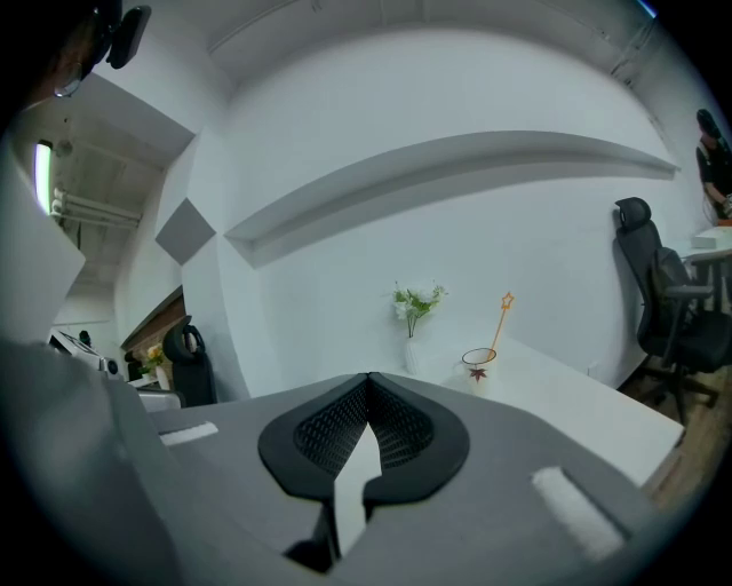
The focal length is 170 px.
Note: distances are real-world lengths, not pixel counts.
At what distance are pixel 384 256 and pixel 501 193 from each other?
551 mm

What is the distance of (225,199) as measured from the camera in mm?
601

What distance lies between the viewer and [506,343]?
0.539 meters

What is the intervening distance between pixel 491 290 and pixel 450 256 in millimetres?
198

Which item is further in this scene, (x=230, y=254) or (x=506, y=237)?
(x=230, y=254)

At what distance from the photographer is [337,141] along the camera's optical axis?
498 mm

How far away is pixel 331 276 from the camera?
2.204ft

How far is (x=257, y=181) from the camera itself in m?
0.563

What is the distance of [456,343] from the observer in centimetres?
57.9

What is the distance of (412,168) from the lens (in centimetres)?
58.2

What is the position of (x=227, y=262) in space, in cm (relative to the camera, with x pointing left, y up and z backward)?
(59.1, 11.6, -60.6)

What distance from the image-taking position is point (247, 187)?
574 millimetres

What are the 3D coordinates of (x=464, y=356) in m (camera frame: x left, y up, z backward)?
(-0.237, -0.161, -0.372)

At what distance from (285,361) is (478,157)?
1235mm

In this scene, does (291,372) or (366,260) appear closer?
(366,260)

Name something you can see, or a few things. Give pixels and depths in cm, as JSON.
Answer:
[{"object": "stick", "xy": [502, 322], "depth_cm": 54.5}]

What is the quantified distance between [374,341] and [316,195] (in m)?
0.604
